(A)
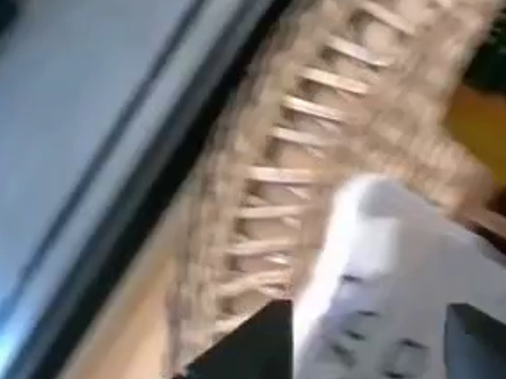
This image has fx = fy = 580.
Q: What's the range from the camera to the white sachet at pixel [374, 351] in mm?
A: 122 millimetres.
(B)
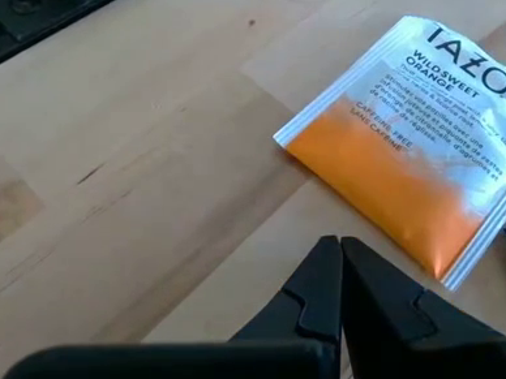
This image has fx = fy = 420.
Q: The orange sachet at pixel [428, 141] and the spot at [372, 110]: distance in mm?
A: 18 millimetres.
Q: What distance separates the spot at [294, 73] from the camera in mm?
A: 127 millimetres.
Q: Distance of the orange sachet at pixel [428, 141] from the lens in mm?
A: 113 millimetres.
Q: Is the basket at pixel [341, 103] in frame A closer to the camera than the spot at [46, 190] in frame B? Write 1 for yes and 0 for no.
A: 0
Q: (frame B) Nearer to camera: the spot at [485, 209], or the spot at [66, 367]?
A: The spot at [66, 367].
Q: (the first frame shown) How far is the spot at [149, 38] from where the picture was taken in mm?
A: 1987 millimetres.
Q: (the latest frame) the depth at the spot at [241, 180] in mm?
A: 112 millimetres.
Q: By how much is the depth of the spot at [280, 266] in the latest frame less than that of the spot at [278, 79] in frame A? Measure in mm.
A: 166 millimetres.
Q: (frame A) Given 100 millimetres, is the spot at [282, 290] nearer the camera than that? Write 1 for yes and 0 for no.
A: 0
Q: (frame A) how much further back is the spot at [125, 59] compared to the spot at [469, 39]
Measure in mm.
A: 1823 millimetres.
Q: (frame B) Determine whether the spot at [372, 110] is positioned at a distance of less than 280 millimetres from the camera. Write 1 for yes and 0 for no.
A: 1
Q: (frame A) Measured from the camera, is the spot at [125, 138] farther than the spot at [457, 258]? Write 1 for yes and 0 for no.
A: 1
